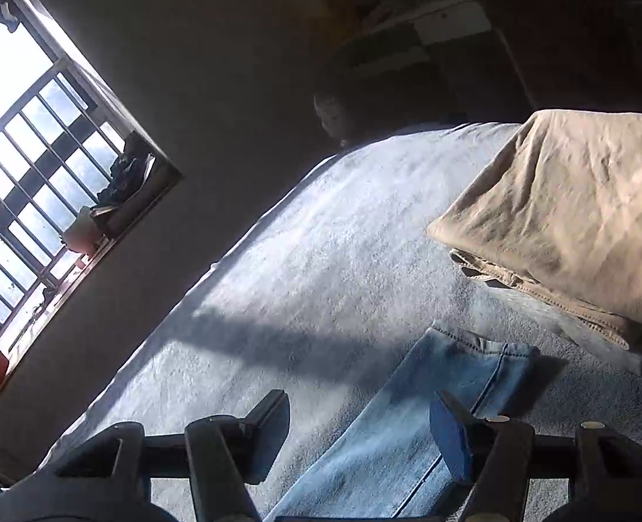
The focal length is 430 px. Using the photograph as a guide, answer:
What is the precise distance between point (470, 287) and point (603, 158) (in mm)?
192

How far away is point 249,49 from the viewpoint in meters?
1.487

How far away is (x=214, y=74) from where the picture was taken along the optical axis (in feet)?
4.819

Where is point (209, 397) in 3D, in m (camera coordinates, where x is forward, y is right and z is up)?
(0.587, -0.163, -0.192)

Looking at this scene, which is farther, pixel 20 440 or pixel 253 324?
pixel 20 440

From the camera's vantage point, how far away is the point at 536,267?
0.961ft

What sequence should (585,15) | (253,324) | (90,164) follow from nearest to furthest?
(253,324)
(585,15)
(90,164)

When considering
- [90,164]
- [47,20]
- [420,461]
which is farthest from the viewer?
[90,164]

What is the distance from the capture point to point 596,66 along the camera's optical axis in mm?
1082

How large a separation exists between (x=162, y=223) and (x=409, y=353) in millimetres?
1340

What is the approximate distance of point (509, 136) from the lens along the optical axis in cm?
62.7

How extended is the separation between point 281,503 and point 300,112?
4.894ft

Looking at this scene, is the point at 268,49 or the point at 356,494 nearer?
the point at 356,494

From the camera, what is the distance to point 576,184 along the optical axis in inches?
13.28

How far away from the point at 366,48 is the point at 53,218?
1.732 meters

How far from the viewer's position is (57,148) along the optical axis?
75.48 inches

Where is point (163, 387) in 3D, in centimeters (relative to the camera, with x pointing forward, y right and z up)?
(70.7, -28.1, -21.5)

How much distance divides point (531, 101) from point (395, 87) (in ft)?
1.754

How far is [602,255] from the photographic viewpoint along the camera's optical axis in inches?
10.17

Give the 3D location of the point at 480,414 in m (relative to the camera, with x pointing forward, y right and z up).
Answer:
(0.315, 0.126, -0.122)

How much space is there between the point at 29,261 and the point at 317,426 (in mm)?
2189

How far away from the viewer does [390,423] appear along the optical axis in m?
0.364
